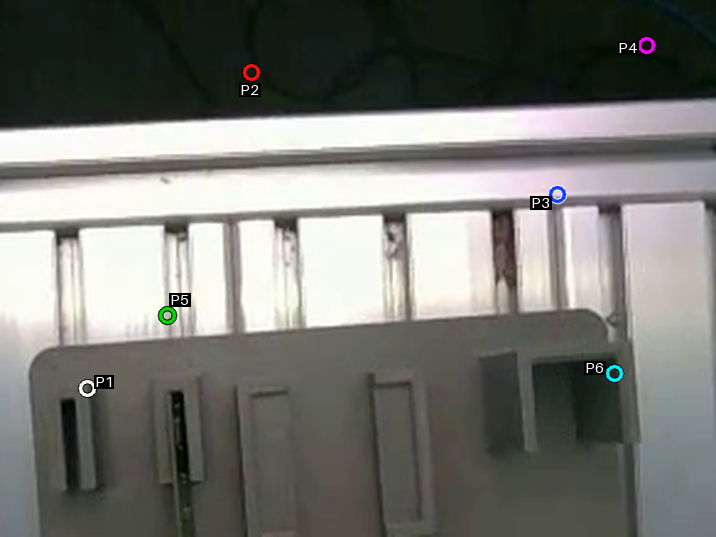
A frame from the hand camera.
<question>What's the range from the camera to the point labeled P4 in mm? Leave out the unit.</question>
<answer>1314</answer>
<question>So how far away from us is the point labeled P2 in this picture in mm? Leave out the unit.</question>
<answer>1224</answer>
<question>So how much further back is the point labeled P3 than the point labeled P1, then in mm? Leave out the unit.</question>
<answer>65</answer>
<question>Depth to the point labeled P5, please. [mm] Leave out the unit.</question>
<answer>348</answer>
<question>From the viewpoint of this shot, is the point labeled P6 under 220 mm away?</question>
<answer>no</answer>
